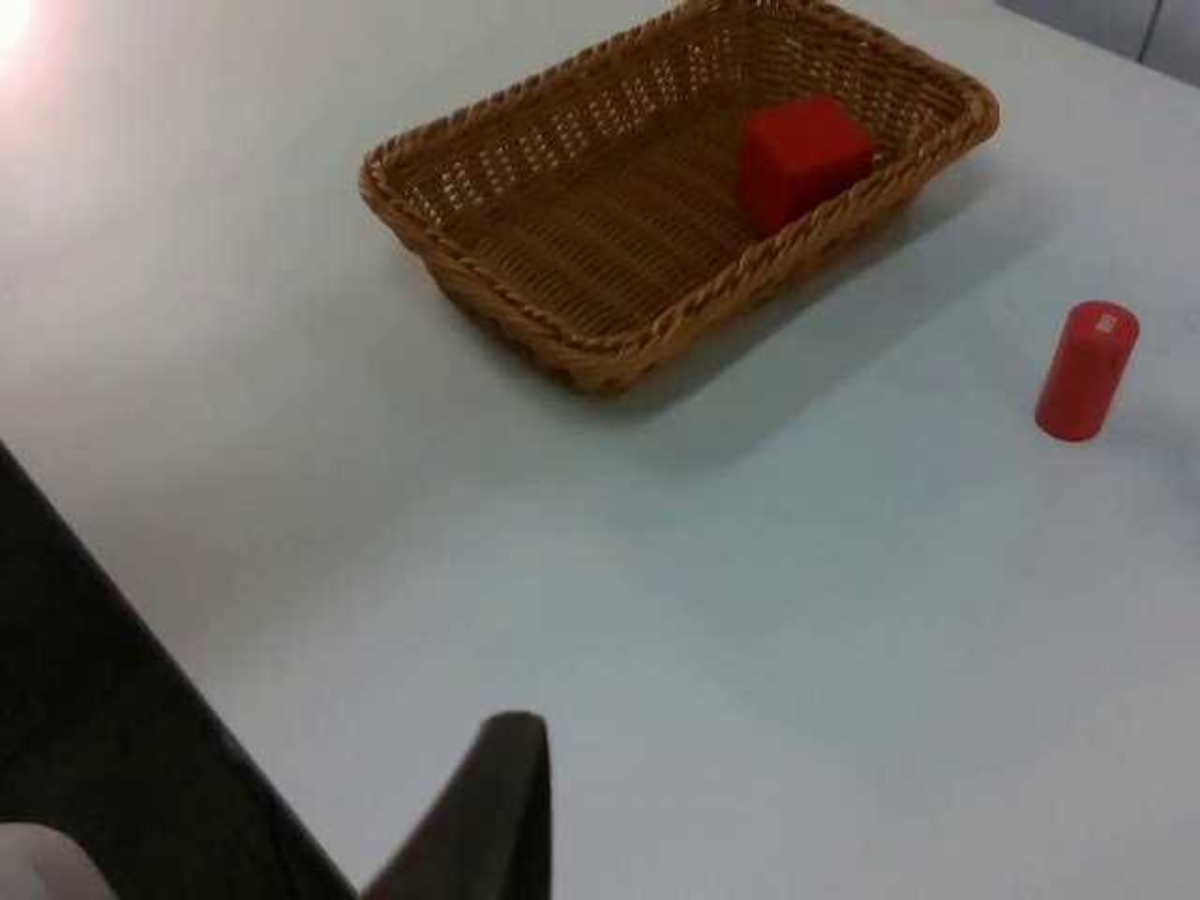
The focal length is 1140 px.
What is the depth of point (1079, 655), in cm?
44.6
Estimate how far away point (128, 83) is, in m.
0.736
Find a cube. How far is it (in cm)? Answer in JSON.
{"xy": [805, 164], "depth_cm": 55.8}
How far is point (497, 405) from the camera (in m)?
0.540
